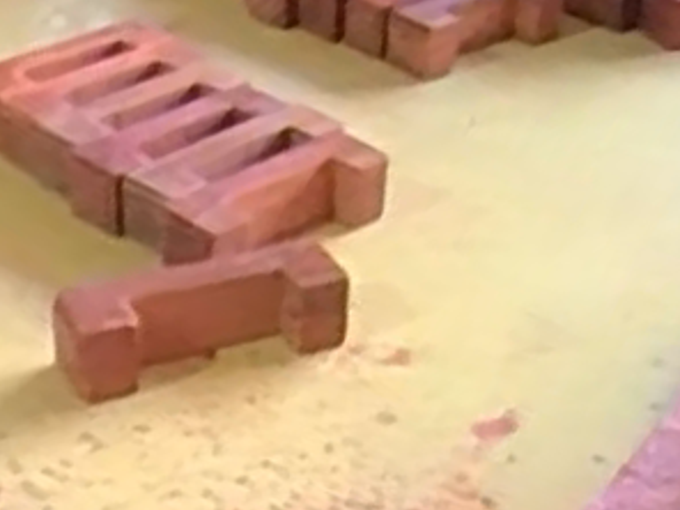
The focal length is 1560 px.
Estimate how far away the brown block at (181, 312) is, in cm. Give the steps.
Edge pixels: (55, 351), (348, 282)
Physical span ≈ 8.0 cm
Span in pixels = √((348 - 55)² + (351 - 282)²) = 301 px
Distance from the camera = focal length · physical span / span in pixels = 1560 · 8.0 / 301 = 41.5 cm
